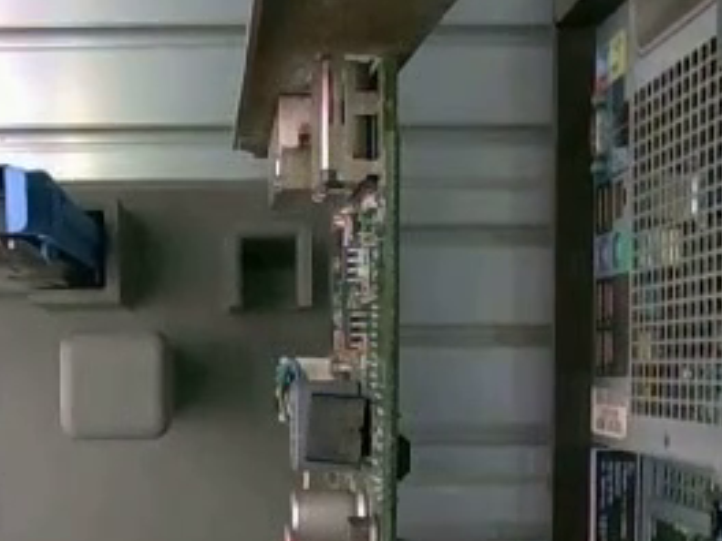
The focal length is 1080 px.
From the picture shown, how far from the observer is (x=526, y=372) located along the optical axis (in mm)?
438

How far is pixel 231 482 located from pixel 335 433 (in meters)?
0.291

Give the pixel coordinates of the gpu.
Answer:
[362,383]

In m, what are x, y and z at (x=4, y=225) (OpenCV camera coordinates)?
(-0.092, -0.012, 0.274)

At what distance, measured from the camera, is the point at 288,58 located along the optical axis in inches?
5.51

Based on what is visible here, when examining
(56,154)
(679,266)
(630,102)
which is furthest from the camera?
(56,154)

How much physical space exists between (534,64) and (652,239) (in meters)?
0.107

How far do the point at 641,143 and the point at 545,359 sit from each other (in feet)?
0.318

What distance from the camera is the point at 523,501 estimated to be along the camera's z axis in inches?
17.08

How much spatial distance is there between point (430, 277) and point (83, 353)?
7.38 inches

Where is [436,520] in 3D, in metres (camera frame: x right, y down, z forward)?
(0.030, 0.101, 0.431)

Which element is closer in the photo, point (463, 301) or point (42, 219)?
point (42, 219)

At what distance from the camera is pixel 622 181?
0.401 metres

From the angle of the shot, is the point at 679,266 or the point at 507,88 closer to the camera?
the point at 679,266

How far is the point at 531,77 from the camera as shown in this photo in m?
0.447

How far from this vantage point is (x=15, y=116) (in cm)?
43.0

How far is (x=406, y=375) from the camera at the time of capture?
434 millimetres

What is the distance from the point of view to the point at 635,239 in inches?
15.22
